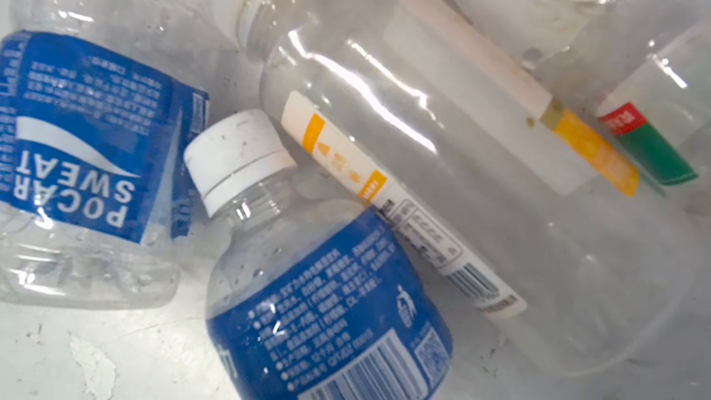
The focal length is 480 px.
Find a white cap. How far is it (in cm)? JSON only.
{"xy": [233, 156], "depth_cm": 14.0}
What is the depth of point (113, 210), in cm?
13.7
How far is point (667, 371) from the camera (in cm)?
16.7
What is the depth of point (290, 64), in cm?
13.8
